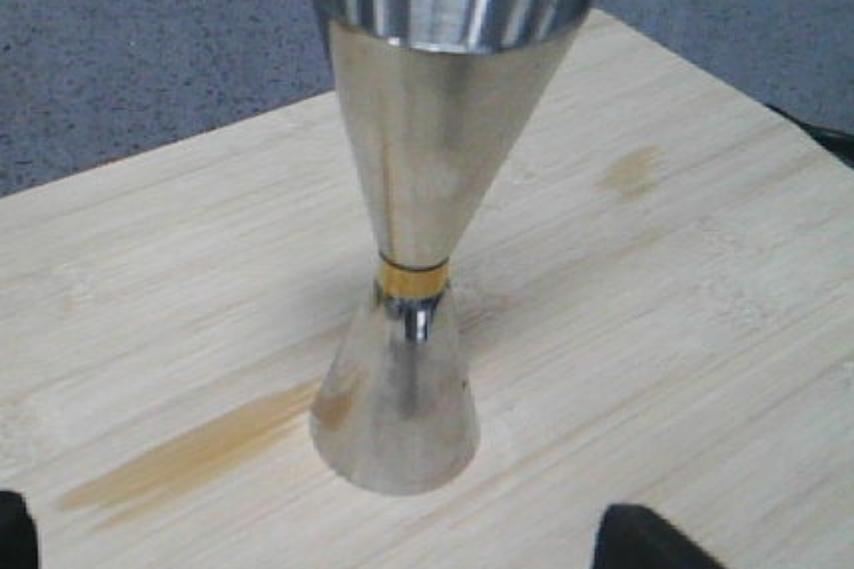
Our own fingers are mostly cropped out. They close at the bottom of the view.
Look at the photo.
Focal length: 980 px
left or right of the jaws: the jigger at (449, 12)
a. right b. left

a.

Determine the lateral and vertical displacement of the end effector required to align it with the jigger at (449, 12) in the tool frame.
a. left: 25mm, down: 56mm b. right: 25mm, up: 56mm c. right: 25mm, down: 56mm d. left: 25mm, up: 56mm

b.

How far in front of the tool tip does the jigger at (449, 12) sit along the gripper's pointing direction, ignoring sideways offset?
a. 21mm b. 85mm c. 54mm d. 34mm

b.

